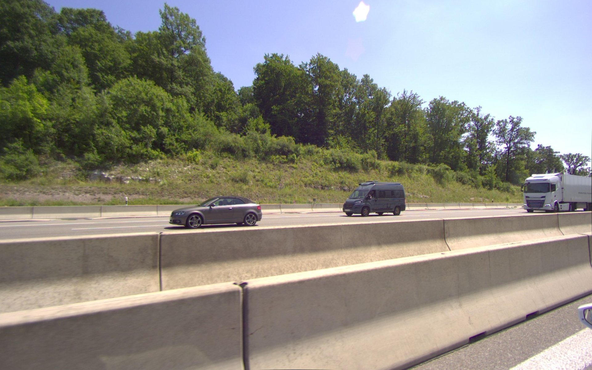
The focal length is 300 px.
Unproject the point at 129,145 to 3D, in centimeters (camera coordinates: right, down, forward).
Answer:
(-1724, -414, 3091)

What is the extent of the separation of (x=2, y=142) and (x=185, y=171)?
14.4 metres

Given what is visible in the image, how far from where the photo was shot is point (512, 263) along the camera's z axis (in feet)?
12.7

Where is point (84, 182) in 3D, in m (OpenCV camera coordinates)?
(-18.03, -0.40, 25.66)

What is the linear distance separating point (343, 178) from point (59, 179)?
101 ft

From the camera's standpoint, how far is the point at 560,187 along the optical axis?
32.8 metres

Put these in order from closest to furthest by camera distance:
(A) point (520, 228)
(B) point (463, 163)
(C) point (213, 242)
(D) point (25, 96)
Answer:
1. (C) point (213, 242)
2. (A) point (520, 228)
3. (D) point (25, 96)
4. (B) point (463, 163)

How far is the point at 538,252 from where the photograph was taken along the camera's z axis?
13.9ft

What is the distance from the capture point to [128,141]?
96.4 feet

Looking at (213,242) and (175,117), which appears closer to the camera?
(213,242)

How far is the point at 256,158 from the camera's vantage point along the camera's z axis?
3905cm

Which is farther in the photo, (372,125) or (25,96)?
(372,125)

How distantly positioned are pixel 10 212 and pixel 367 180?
1491 inches

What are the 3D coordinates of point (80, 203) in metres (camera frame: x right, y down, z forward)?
(-14.42, 1.07, 20.11)

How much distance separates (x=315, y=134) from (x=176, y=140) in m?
28.4

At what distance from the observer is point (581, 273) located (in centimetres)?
476

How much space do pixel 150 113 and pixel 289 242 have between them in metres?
35.2

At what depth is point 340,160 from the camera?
4487cm

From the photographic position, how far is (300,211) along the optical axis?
1053 inches

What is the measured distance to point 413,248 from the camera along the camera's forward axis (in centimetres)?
638

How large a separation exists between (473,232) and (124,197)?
2185 cm

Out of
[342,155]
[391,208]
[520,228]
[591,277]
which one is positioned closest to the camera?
[591,277]

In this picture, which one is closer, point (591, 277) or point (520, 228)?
point (591, 277)
